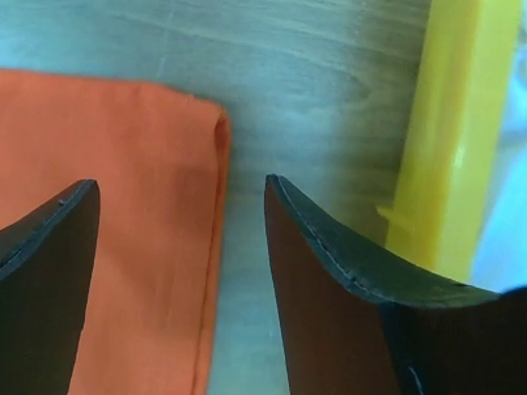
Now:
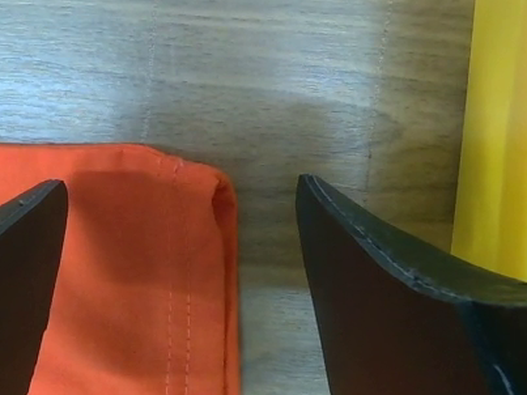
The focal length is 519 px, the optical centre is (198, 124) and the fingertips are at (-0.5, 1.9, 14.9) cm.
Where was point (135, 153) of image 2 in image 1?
[151, 90]
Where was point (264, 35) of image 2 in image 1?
[266, 4]
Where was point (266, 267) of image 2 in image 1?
[248, 195]
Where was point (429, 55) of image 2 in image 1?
[394, 34]
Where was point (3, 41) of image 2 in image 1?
out of view
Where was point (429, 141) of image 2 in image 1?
[388, 103]
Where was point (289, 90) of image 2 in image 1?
[282, 51]
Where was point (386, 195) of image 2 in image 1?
[350, 143]
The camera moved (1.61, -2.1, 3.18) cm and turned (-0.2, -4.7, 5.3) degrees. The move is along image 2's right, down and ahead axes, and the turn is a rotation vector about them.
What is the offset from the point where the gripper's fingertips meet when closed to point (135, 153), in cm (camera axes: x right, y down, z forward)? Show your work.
In image 1: (151, 90)
Lens distortion: small
Corrected for the turn = (151, 90) rotated by (0.2, 4.7, -5.3) degrees = (191, 91)
Parallax in y = 91 − 153 = -62 px
Pixels from centre = 91 − 124 = -33 px
Depth = (focal length × move down − pixels from centre × move ahead) / parallax = (519 × (-2.1) − (-33) × 3.18) / (-62) = (-1089.9 − (-104.94)) / (-62) = -984.96 / (-62) = 15.9 cm
Right of the camera = (x − centre x) × depth / focal length = (135 − 198) × 15.9 / 519 = -1.9 cm
Down from the camera = (y − centre y) × depth / focal length = (153 − 124) × 15.9 / 519 = 0.9 cm
From the fingertips = (right, down, depth) − fingertips = (-1.9, 0.9, 15.9) − (-0.5, 1.9, 14.9) = (-1.4, -1.0, 1.0) cm
Between the fingers? maybe
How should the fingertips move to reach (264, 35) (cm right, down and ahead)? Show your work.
In image 1: (266, 4)
Lens distortion: small
Corrected for the turn = (266, 4) rotated by (0.2, 4.7, -5.3) degrees = (298, -7)
Parallax in y = -7 − 35 = -42 px
Pixels from centre = -7 − 124 = -131 px
Depth = (focal length × move down − pixels from centre × move ahead) / parallax = (519 × (-2.1) − (-131) × 3.18) / (-42) = (-1089.9 − (-416.58)) / (-42) = -673.32 / (-42) = 16.0 cm
Right of the camera = (x − centre x) × depth / focal length = (264 − 198) × 16.0 / 519 = 2.0 cm
Down from the camera = (y − centre y) × depth / focal length = (35 − 124) × 16.0 / 519 = -2.7 cm
From the fingertips = (right, down, depth) − fingertips = (2.0, -2.7, 16.0) − (-0.5, 1.9, 14.9) = (2.5, -4.6, 1.1) cm
Between the fingers? no
